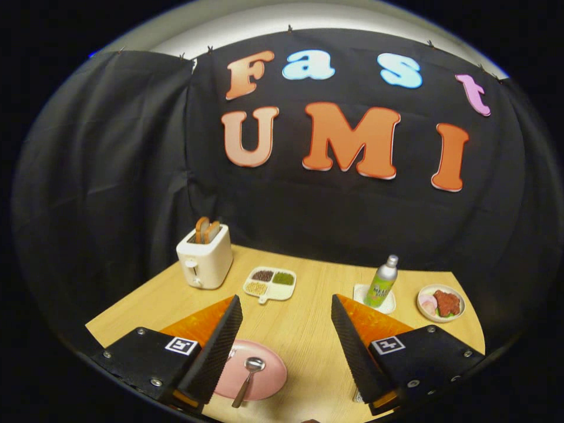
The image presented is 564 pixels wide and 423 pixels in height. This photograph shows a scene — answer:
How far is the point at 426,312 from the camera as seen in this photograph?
1.189ft

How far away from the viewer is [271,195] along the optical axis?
2.723 feet

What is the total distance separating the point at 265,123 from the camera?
720 mm

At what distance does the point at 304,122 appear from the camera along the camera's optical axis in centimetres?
66.2

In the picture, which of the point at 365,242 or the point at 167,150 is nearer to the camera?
the point at 365,242

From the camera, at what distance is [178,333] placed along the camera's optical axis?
0.253 feet

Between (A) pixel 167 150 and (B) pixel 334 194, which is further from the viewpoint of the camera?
(A) pixel 167 150

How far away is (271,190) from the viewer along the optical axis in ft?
2.692

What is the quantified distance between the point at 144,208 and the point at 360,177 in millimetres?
990

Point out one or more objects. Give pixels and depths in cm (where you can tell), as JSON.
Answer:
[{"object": "metal spoon", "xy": [248, 376]}, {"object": "white toaster", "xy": [205, 258], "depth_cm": 50.5}, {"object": "cutlery holder", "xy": [356, 397]}, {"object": "divided snack tray", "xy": [269, 283], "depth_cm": 58.5}, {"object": "green bottle", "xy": [382, 283], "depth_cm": 42.7}]

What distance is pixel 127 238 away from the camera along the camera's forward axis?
0.709m

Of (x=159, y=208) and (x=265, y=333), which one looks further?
(x=159, y=208)

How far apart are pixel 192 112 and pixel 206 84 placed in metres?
0.201

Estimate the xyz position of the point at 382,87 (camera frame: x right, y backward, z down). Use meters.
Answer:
(0.367, -0.498, -0.544)

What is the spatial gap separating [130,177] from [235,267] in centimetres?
68.6

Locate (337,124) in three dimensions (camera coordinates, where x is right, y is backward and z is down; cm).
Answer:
(20.0, -62.0, -36.7)

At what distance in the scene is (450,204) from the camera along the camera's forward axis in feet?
1.766

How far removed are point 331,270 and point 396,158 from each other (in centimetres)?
53.8
